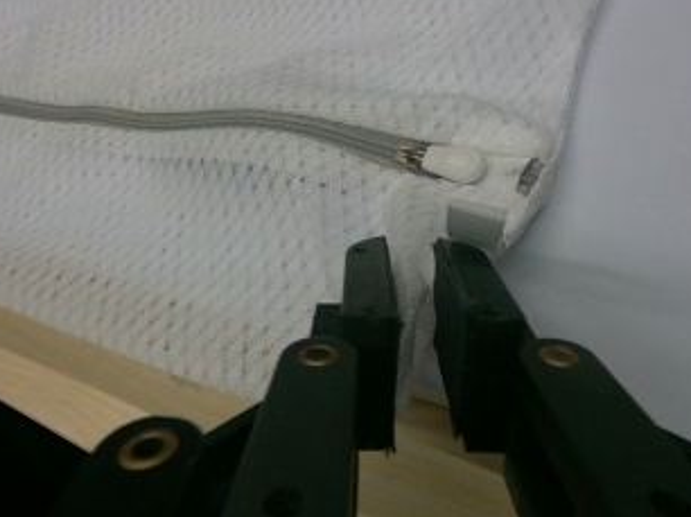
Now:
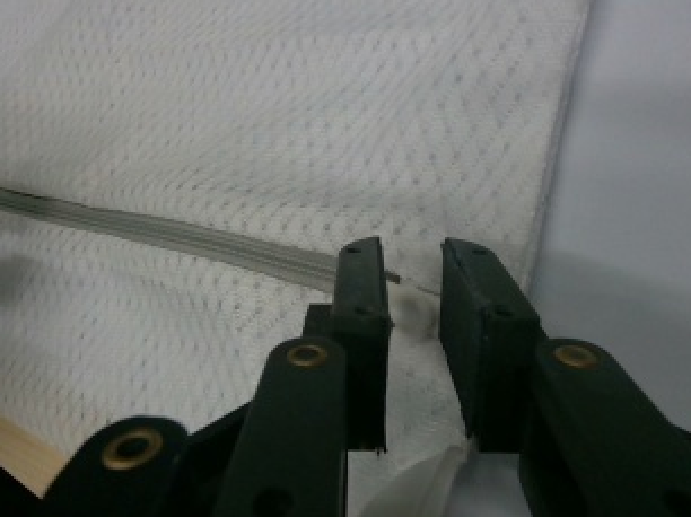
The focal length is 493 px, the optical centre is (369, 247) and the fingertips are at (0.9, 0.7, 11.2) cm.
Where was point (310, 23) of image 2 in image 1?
out of view
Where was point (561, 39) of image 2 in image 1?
[584, 3]
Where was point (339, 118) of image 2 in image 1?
[395, 53]
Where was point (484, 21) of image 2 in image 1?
out of view
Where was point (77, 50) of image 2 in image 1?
out of view
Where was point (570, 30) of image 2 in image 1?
out of view
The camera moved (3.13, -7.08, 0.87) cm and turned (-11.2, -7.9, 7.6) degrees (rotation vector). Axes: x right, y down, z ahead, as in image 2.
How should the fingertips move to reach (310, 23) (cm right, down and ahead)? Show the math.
Match in image 1: out of view, so can't triangulate
Estimated depth ~ 17.1 cm
Right of the camera = (x - centre x) * depth / focal length = (310 - 369) * 17.1 / 493 = -2.0 cm
Down from the camera = (y - centre y) * depth / focal length = (23 - 247) * 17.1 / 493 = -7.8 cm
Offset = (right, down, depth) - fingertips = (-2.0, -7.8, 17.1) - (0.9, 0.7, 11.2) = (-2.9, -8.5, 5.9) cm
Is that point where the fingertips would close? no
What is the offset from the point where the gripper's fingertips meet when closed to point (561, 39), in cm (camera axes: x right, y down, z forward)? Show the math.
Match in image 1: (584, 3)
Lens distortion: small
Without the rotation = (584, 3) rotated by (11.2, 7.9, -7.6) degrees = (659, -197)
Parallax in y = -197 - 39 = -236 px
Pixels from centre = -197 - 247 = -444 px
Depth = (focal length * move down - pixels from centre * move ahead) / parallax = (493 * (-7.08) - (-444) * 0.87) / (-236) = (-3490.44 - (-386.28)) / (-236) = -3104.16 / (-236) = 13.2 cm
Right of the camera = (x - centre x) * depth / focal length = (561 - 369) * 13.2 / 493 = 5.1 cm
Down from the camera = (y - centre y) * depth / focal length = (39 - 247) * 13.2 / 493 = -5.6 cm
Offset = (right, down, depth) - fingertips = (5.1, -5.6, 13.2) - (0.9, 0.7, 11.2) = (4.2, -6.3, 2.0) cm
Is that point where the fingertips would close? no
